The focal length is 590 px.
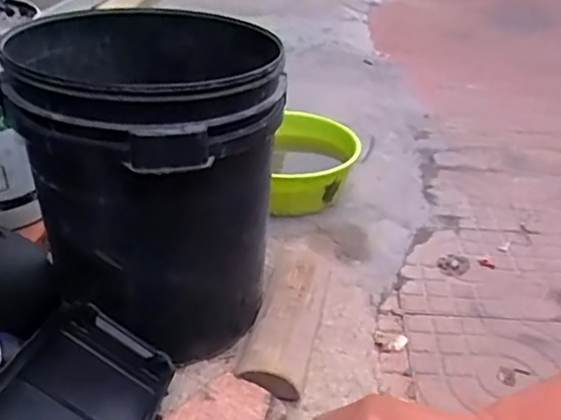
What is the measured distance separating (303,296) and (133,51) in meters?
0.466

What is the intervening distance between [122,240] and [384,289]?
536mm

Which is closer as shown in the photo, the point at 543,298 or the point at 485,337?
the point at 485,337

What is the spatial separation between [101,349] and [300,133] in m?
0.793

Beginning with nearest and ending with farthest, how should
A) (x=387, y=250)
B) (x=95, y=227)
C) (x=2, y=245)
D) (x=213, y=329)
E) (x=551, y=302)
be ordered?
(x=95, y=227), (x=213, y=329), (x=2, y=245), (x=551, y=302), (x=387, y=250)

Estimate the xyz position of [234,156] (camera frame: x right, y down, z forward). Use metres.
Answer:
(-0.054, -0.063, 0.703)

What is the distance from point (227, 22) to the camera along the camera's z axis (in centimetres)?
86.9

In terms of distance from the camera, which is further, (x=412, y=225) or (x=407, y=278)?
(x=412, y=225)

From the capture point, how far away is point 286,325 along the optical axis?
86.2cm

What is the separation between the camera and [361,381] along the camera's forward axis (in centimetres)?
85.9

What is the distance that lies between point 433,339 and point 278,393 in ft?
1.079

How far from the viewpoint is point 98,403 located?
0.724m

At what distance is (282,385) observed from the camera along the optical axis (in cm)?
79.0

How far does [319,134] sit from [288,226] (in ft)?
1.030

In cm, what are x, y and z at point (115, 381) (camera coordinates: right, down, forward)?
(-21.6, 22.6, 77.6)

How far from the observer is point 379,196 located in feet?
4.407

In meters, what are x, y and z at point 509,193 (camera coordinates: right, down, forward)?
(0.570, -0.041, 1.446)

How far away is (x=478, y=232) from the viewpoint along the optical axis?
1.295m

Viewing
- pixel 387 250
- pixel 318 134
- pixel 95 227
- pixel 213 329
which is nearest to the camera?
pixel 95 227

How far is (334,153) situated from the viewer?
4.658 feet

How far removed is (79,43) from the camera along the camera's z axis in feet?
2.968

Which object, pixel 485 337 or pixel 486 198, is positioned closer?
pixel 485 337

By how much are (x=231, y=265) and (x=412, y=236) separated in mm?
593
